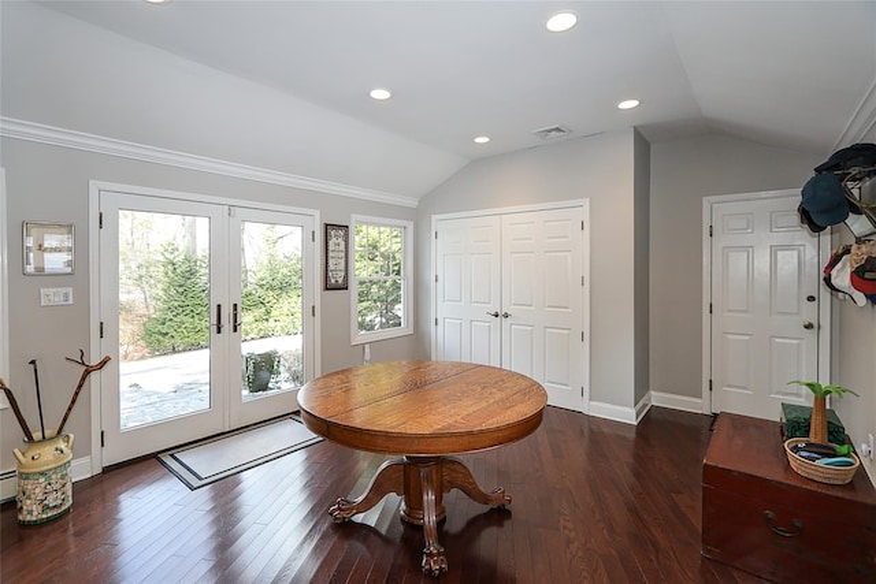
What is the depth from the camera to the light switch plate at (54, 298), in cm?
264.8
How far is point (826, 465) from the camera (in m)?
1.785
